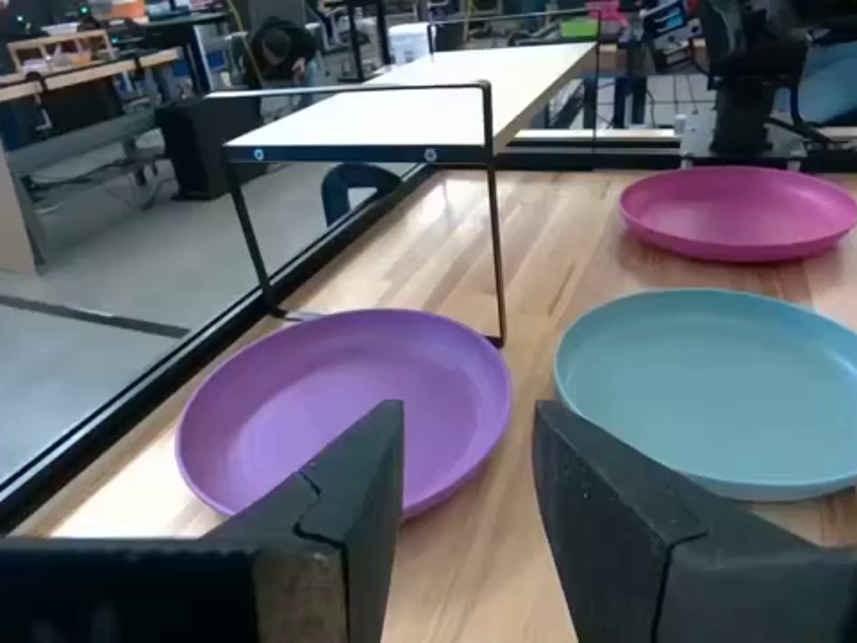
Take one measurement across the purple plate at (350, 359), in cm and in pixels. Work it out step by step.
Physical size ≈ 19.2 cm
Opposite edges: (187, 409), (508, 415)
Size in pixels = √((508 - 187)² + (415 - 409)²) = 321 px
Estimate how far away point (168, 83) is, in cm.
352.1
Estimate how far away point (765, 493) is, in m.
0.265
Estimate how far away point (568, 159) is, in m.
0.730
